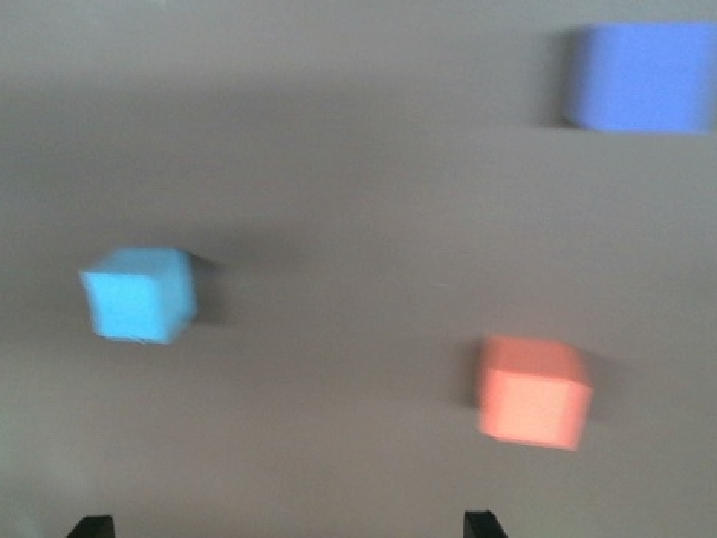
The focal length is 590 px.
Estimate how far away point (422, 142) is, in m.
0.442
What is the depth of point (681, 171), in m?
0.413
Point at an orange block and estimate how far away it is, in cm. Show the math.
Pixel: (534, 396)
Edges: (529, 443), (540, 342)
Span in pixels = sqrt((540 - 529)**2 + (443 - 342)**2) = 102 px
Actual span ~ 8.3 cm
Depth = focal length * actual span / span in pixels = 590 * 8.3 / 102 = 48.0 cm
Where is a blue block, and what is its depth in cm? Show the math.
Pixel: (647, 77)
Edges: (648, 23), (648, 132)
Span in pixels = 132 - 23 = 109 px
Actual span ~ 6.1 cm
Depth = focal length * actual span / span in pixels = 590 * 6.1 / 109 = 33.0 cm
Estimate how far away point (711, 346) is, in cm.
46.3
